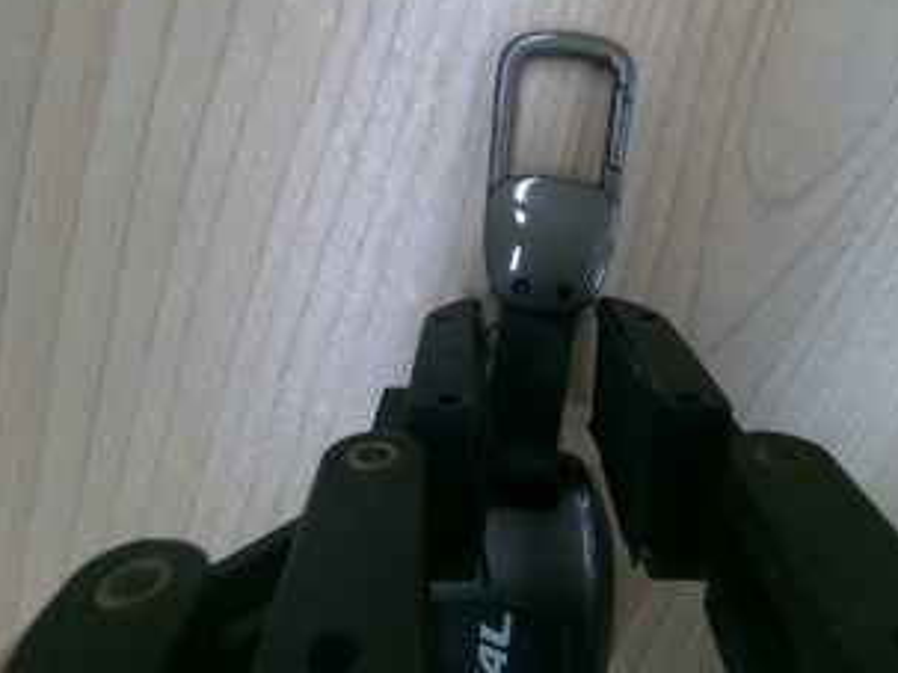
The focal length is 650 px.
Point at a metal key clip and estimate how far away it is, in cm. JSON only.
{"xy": [549, 226], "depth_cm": 8.6}
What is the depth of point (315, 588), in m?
0.052
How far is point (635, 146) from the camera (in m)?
0.104
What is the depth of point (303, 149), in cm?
10.8
